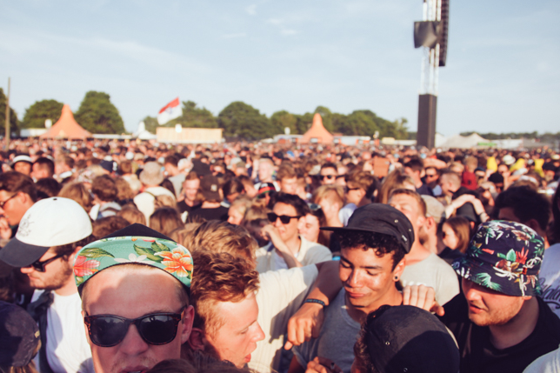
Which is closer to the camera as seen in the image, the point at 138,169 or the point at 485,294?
the point at 485,294

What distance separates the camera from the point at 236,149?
29.3 meters

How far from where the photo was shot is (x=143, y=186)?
777 centimetres

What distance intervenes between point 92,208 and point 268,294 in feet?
14.2

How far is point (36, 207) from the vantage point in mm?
2670

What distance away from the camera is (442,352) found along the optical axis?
1.49 m

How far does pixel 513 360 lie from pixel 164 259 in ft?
6.09

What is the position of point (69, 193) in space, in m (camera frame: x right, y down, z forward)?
(-2.87, 0.10, 4.93)

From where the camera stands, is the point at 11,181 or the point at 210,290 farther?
the point at 11,181

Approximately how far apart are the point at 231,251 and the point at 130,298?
1.22 m

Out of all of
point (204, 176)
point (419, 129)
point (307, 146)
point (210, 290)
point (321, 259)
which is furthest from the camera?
point (307, 146)

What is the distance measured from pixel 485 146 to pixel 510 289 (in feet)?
189

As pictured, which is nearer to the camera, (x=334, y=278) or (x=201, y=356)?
(x=201, y=356)

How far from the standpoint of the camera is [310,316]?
2152 millimetres

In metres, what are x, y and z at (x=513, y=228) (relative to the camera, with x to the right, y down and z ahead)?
(1.30, 0.23, 2.16)

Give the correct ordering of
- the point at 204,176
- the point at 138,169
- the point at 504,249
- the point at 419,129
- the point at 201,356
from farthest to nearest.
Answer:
the point at 419,129 > the point at 138,169 > the point at 204,176 > the point at 504,249 > the point at 201,356

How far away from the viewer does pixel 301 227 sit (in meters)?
4.35

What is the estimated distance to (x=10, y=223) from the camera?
4.70m

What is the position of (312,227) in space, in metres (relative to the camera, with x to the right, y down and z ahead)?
(0.38, 0.49, 4.49)

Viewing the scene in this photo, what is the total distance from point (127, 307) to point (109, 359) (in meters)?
0.19

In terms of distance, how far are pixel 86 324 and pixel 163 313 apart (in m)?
0.26

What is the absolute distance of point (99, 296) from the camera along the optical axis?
1.22 m

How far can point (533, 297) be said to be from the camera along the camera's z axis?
213cm
